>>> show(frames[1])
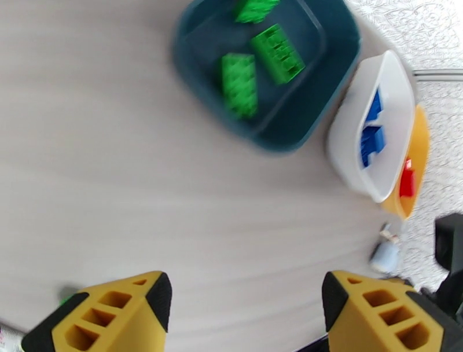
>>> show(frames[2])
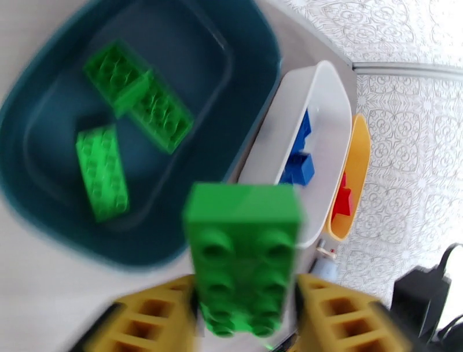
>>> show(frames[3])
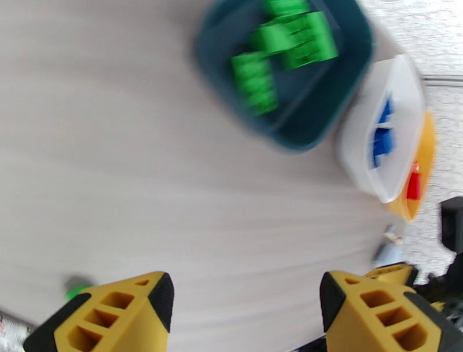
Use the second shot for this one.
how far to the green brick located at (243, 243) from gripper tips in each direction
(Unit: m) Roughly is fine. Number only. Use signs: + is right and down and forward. [0.00, -0.04, -0.01]
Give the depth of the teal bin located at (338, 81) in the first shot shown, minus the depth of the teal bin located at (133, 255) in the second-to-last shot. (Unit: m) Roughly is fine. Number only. 0.10
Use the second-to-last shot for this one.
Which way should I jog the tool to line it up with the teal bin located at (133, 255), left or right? left
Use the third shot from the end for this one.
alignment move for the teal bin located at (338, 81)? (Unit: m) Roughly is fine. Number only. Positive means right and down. [0.12, -0.06]
